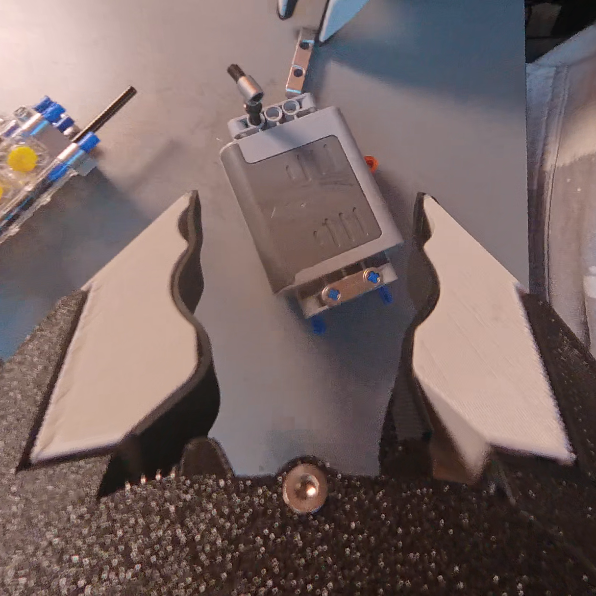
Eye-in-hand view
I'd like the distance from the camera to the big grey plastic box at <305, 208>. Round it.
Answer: 15 cm
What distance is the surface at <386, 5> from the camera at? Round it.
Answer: 19 cm
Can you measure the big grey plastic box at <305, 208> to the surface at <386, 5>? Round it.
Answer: 14 cm
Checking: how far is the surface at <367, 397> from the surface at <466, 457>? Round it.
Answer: 11 cm
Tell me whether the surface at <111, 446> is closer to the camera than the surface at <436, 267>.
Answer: yes
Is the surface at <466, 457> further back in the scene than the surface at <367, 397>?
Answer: no
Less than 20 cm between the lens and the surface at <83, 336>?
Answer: yes
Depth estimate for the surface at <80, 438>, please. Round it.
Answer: 7 cm
